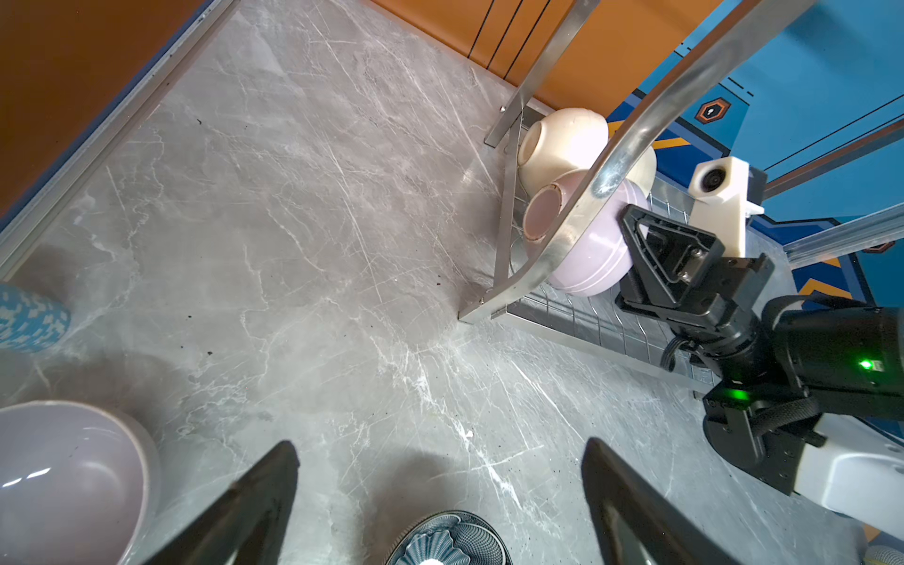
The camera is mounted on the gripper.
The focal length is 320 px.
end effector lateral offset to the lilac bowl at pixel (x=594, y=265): 12.7 cm to the right
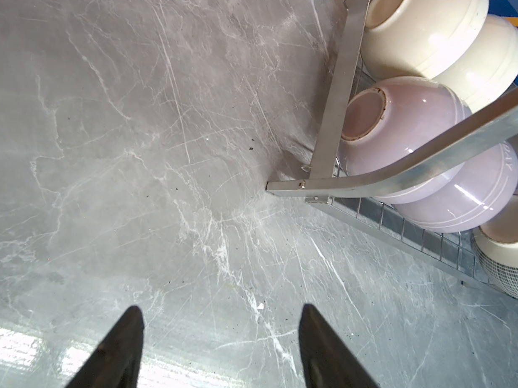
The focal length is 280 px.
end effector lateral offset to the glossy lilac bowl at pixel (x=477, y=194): 21.9 cm to the right
